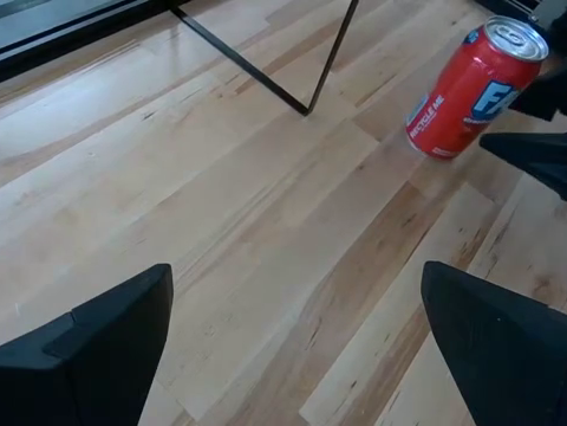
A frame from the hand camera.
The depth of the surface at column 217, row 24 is 42.8 centimetres.
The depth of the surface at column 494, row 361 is 7.9 centimetres.
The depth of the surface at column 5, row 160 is 28.7 centimetres.
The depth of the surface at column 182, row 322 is 26.1 centimetres.
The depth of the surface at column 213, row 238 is 29.8 centimetres.
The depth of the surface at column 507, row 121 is 46.3 centimetres.
